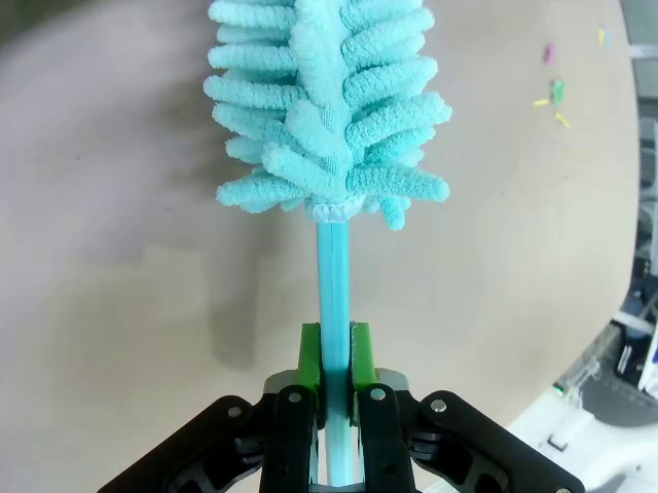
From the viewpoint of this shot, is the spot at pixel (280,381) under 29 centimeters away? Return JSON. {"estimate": true}
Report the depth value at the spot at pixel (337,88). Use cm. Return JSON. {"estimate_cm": 9.8}
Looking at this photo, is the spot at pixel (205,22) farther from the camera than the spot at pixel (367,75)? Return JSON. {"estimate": true}
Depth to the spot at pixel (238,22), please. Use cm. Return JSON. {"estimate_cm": 9.9}
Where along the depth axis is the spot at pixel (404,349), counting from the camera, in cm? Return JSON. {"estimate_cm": 24.2}
